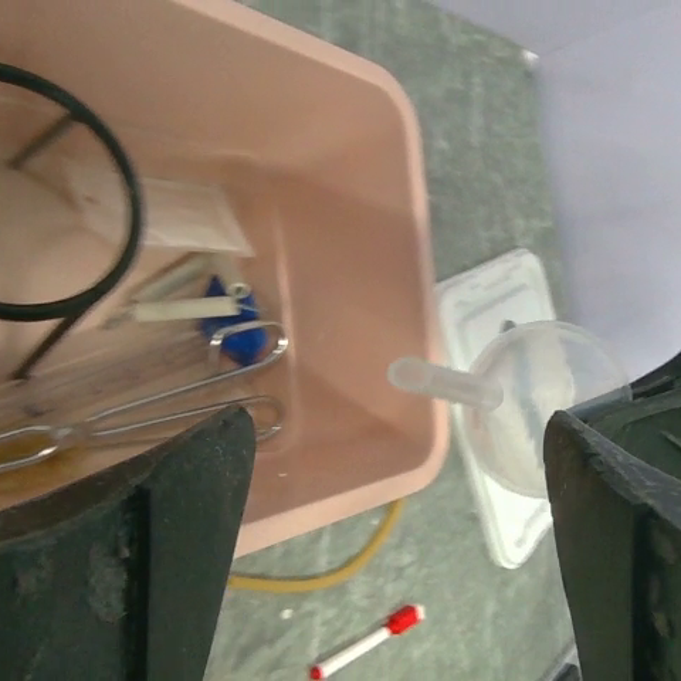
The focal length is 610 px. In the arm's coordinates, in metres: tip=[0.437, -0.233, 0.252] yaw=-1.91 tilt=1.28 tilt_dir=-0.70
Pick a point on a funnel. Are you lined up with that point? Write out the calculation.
Funnel: pixel (534, 385)
Spot straight below the gripper: (53, 443)
Offset right in the image ≈ 0.077 m
Offset up in the image ≈ 0.019 m
Image right, in the arm's axes = (cos(yaw), sin(yaw)) = (cos(-1.91), sin(-1.91)) = (-0.333, -0.943)
Image up, in the arm's axes = (-sin(yaw), cos(yaw)) = (0.943, -0.333)
Move = offset right * image right + offset up * image up = 0.077 * (-0.333, -0.943) + 0.019 * (0.943, -0.333) = (-0.008, -0.079) m
Target = tip + move = (0.437, -0.233) + (-0.008, -0.079) = (0.429, -0.312) m
Distance to move = sqrt((-0.008)^2 + (-0.079)^2) = 0.079 m
Lined up (within 0.02 m)? 0.079 >= 0.02, so no
